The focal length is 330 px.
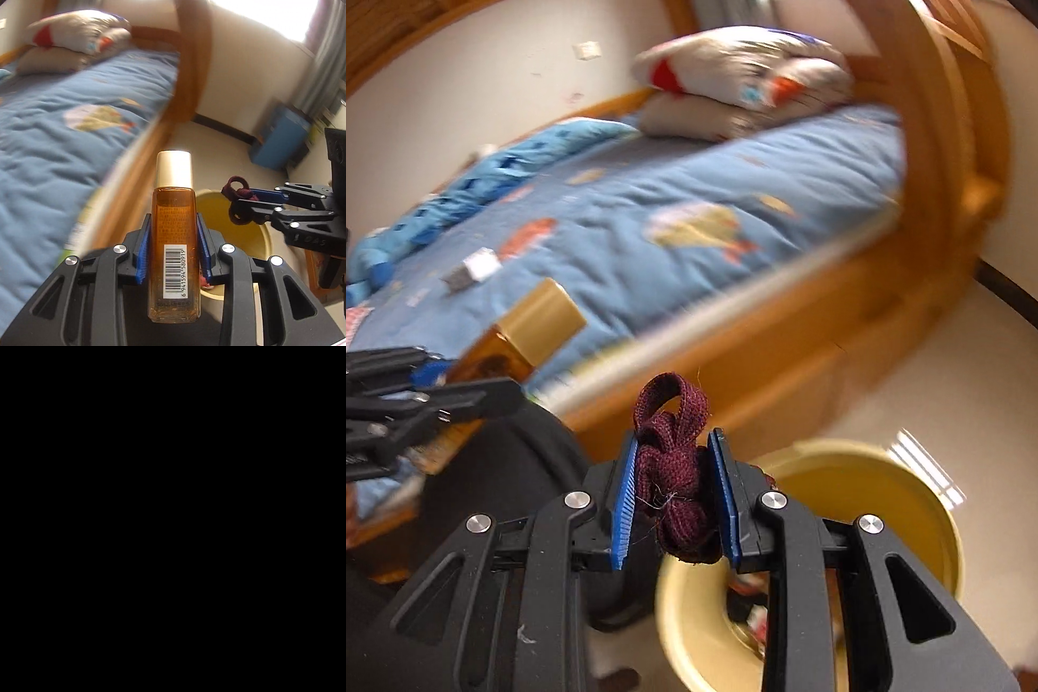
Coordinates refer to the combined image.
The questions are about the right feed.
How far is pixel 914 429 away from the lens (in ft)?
1.722

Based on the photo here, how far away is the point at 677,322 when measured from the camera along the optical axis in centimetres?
32.0

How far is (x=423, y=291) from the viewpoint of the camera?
54.7 cm

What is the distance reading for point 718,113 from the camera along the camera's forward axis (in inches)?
23.61

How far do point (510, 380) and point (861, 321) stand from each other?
1.449 feet

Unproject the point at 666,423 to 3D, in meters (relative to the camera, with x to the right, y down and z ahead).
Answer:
(-0.009, 0.027, 0.113)

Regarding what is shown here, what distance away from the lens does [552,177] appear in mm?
929

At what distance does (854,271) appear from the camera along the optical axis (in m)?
0.357

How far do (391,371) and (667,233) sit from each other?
0.317 metres

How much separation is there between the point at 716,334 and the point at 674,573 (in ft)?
0.771

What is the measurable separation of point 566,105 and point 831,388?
1510 millimetres

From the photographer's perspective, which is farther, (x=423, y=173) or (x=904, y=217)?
(x=423, y=173)

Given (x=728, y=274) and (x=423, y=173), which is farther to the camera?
(x=423, y=173)

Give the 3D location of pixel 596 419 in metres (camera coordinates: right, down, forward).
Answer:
(-0.091, 0.070, 0.296)

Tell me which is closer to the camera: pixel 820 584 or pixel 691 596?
pixel 820 584

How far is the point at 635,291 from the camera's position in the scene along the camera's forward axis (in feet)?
1.040

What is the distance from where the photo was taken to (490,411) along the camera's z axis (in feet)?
0.400
